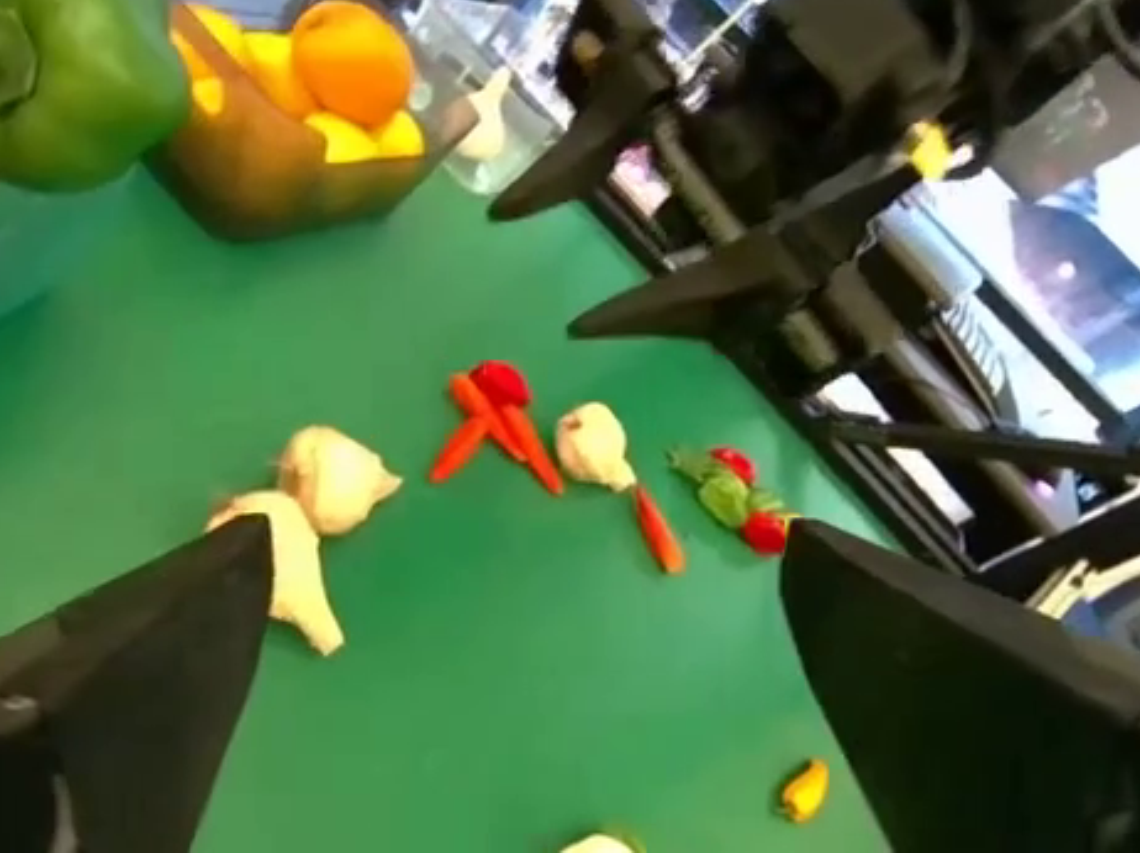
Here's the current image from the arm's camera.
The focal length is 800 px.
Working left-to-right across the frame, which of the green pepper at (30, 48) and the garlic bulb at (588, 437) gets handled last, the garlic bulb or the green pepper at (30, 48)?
The garlic bulb.

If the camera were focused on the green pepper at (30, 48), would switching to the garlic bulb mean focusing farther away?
Yes.

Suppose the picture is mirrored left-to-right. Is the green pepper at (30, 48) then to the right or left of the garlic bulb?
Right.

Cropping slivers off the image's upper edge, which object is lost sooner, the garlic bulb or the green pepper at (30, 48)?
The green pepper.

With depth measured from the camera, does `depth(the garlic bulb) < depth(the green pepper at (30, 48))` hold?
No.

